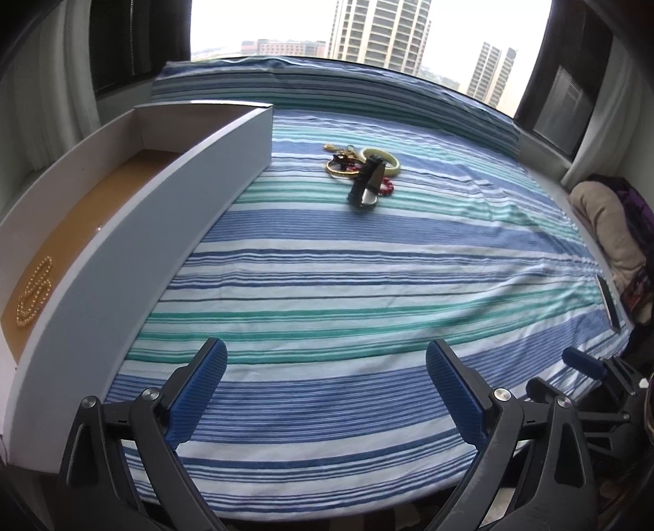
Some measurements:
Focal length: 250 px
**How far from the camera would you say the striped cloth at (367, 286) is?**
25.6 centimetres

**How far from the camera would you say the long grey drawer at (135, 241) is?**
15.8 centimetres

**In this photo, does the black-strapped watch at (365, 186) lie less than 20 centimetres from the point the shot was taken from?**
No

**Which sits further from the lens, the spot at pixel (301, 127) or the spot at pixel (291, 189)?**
The spot at pixel (301, 127)

